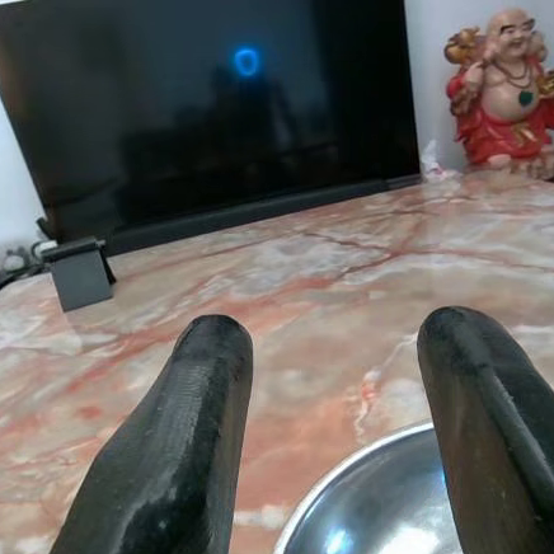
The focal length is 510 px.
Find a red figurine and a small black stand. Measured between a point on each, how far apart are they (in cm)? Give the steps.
Red figurine: pixel (510, 92), depth ≈ 134.8 cm
Small black stand: pixel (79, 272), depth ≈ 65.4 cm
Difference in the image plane ≈ 98.0 cm
Depth difference = 134.8 - 65.4 = 69.4 cm
Distance = √(difference in the image plane² + depth difference²) = √(98.0² + 69.4²) = 120.1 cm
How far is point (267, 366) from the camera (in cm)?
41.8
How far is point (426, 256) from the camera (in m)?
0.58
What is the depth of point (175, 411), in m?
0.07
